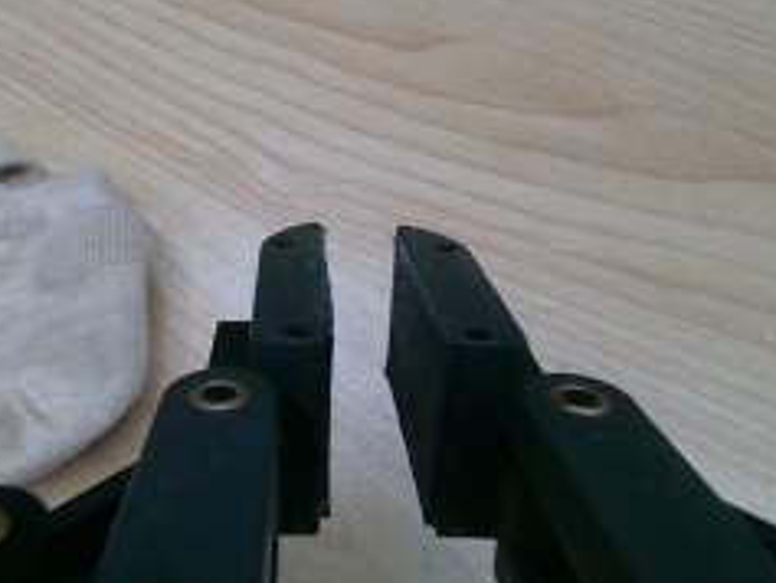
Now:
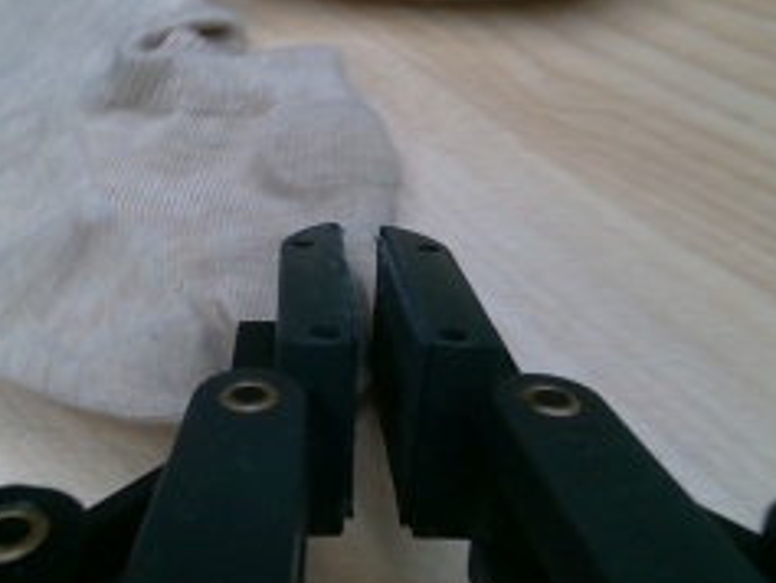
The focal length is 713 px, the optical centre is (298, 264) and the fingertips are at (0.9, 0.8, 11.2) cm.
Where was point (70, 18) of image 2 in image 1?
out of view
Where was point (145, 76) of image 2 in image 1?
out of view
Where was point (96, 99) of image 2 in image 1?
out of view
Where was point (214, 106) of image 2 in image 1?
[2, 231]
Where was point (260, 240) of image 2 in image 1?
[37, 335]
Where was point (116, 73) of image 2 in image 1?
out of view
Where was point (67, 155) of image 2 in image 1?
out of view
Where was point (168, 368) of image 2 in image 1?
out of view
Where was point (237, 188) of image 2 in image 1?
[25, 294]
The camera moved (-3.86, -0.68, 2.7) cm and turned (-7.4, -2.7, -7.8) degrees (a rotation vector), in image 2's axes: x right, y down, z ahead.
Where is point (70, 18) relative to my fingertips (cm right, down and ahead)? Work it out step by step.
Match in image 1: out of view, so can't triangulate
Depth by eye ≈ 14.4 cm
Right of the camera = (x − centre x) × depth ÷ focal length = (70 − 298) × 14.4 ÷ 713 = -4.6 cm
Down from the camera = (y − centre y) × depth ÷ focal length = (18 − 264) × 14.4 ÷ 713 = -5.0 cm
Offset = (right, down, depth) − fingertips = (-4.6, -5.0, 14.4) − (0.9, 0.8, 11.2) = (-5.5, -5.8, 3.2) cm
Between the fingers? no
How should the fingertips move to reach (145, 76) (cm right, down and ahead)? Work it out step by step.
Match in image 1: out of view, so can't triangulate
Depth by eye ≈ 12.1 cm
Right of the camera = (x − centre x) × depth ÷ focal length = (145 − 298) × 12.1 ÷ 713 = -2.6 cm
Down from the camera = (y − centre y) × depth ÷ focal length = (76 − 264) × 12.1 ÷ 713 = -3.2 cm
Offset = (right, down, depth) − fingertips = (-2.6, -3.2, 12.1) − (0.9, 0.8, 11.2) = (-3.5, -4.0, 0.9) cm
Between the fingers? no
